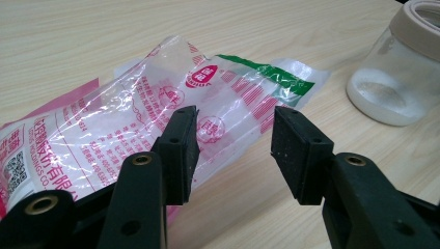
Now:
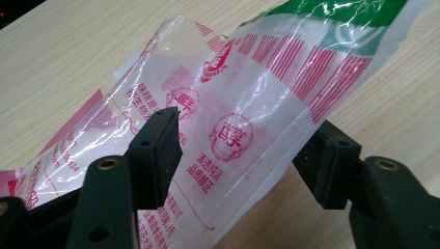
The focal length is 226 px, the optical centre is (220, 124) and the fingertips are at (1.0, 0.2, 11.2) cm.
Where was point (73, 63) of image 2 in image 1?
[50, 46]
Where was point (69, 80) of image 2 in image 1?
[44, 60]
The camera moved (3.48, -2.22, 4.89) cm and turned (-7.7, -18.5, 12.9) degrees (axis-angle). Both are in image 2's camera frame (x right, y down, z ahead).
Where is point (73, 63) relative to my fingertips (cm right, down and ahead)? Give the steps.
In image 1: (50, 46)
Lens distortion: small
Without the rotation = (50, 46) rotated by (7.7, 18.5, -12.9) degrees = (126, 55)
Parallax in x = 126 − 73 = 53 px
Pixels from centre = 126 − 220 = -94 px
Depth = (focal length × move right − pixels from centre × move ahead) / parallax = (226 × 3.48 − (-94) × 4.89) / 53 = (786.48 − (-459.66)) / 53 = 1246.14 / 53 = 23.5 cm
Right of the camera ≈ -15.4 cm
Down from the camera ≈ -6.4 cm
From the fingertips = (right, down, depth) − fingertips = (-15.4, -6.4, 23.5) − (1.0, 0.2, 11.2) = (-16.4, -6.6, 12.3) cm
Would closing now pinch that exact spot? no
